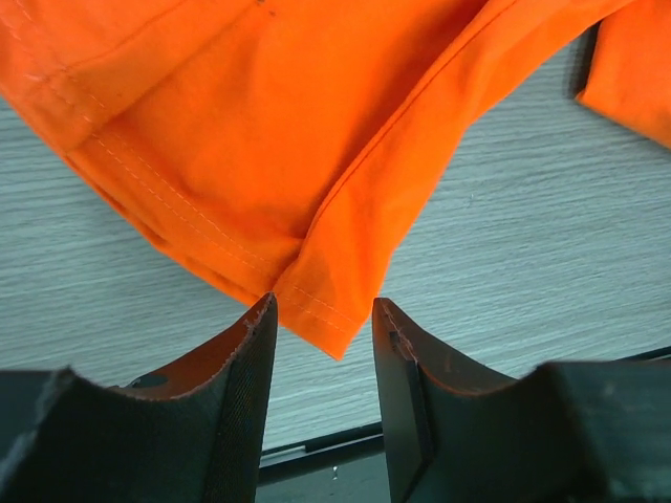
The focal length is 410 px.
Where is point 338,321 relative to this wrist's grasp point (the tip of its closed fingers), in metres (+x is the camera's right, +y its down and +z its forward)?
(0.004, 0.011, 0.029)

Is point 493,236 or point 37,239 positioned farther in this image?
point 493,236

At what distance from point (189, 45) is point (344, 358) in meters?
0.152

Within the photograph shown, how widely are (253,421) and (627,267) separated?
0.243 metres

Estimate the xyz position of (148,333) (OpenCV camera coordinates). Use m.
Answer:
(-0.082, 0.035, 0.179)

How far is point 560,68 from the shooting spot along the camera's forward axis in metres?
0.196

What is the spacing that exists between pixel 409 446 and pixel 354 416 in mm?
148

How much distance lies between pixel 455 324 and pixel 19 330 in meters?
0.201

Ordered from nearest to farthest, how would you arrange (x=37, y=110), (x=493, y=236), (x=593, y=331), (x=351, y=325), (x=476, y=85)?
(x=37, y=110)
(x=476, y=85)
(x=351, y=325)
(x=493, y=236)
(x=593, y=331)

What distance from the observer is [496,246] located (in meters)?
0.214

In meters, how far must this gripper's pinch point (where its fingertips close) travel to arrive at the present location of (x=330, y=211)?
0.042

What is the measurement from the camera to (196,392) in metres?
0.063

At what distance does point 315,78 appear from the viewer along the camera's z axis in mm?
159

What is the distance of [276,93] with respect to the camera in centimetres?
15.8

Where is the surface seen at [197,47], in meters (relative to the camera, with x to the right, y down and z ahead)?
(-0.047, -0.070, 0.139)

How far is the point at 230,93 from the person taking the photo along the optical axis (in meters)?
0.154

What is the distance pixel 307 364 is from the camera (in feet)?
0.669

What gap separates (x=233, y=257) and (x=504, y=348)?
162mm

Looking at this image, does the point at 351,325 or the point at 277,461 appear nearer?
the point at 351,325

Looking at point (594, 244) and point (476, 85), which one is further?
point (594, 244)

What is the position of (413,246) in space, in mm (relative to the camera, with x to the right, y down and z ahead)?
(38, -3, 202)

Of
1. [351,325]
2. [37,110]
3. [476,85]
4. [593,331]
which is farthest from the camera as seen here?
[593,331]

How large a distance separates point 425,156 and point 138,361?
151 mm

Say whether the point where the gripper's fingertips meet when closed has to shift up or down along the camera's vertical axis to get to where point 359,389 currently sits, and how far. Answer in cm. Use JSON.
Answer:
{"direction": "down", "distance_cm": 5.3}

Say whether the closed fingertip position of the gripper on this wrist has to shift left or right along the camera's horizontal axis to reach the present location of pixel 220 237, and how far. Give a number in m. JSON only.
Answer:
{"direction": "left", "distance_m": 0.043}

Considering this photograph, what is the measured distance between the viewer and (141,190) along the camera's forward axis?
148 millimetres

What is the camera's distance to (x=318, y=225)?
0.172 meters
